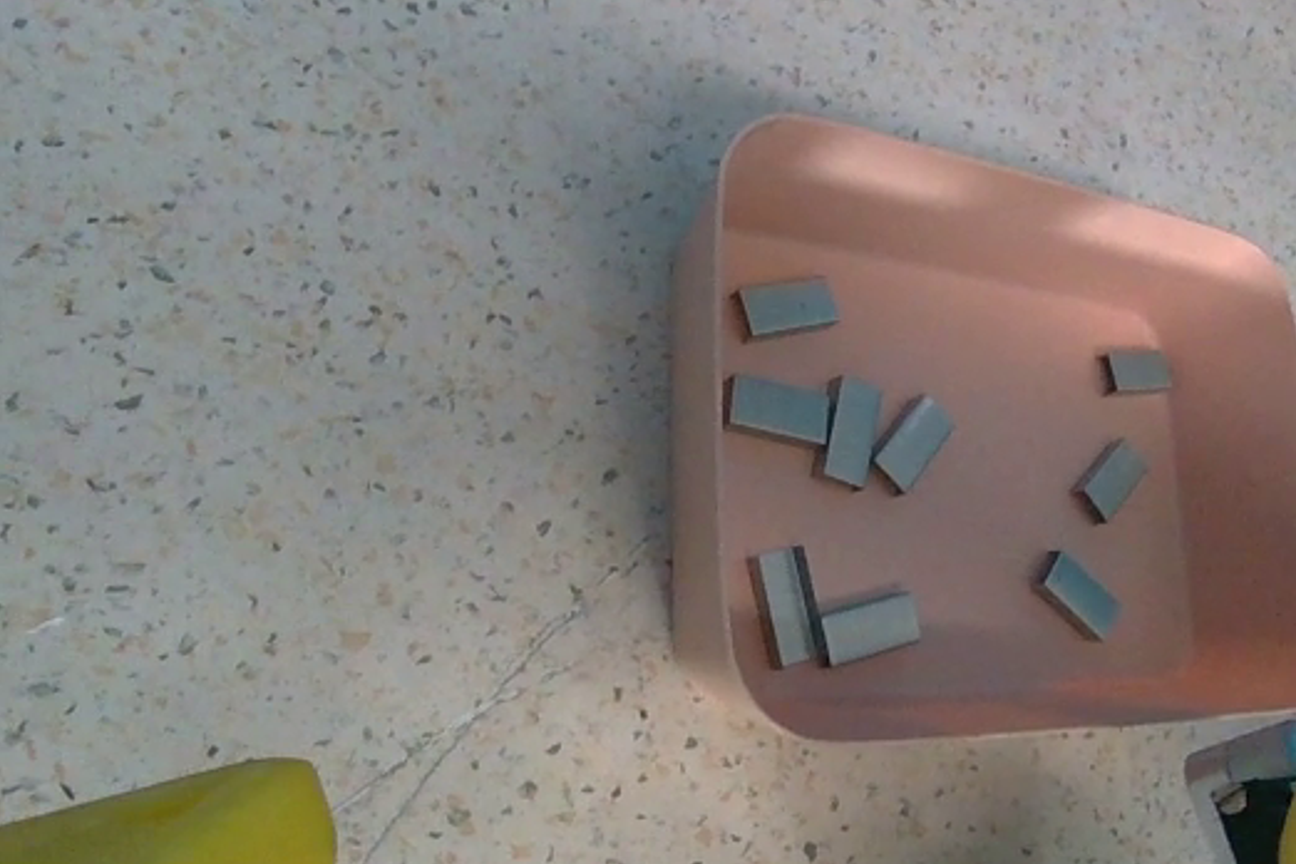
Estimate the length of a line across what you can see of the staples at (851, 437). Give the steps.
Physical size ≈ 2.7 cm
Opposite edges: (847, 484), (857, 381)
Size in the image = sqrt((857 - 847)^2 + (484 - 381)^2) = 103 px
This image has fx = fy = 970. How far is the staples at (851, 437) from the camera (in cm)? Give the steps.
Distance from the camera = focal length * physical size / size in the image = 970 * 2.7 / 103 = 25.4 cm
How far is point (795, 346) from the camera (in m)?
0.243
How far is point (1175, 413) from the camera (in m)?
0.301
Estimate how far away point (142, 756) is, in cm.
16.6
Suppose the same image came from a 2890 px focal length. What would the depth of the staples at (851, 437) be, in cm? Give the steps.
Distance from the camera = focal length * physical size / size in the image = 2890 * 2.7 / 103 = 75.8 cm
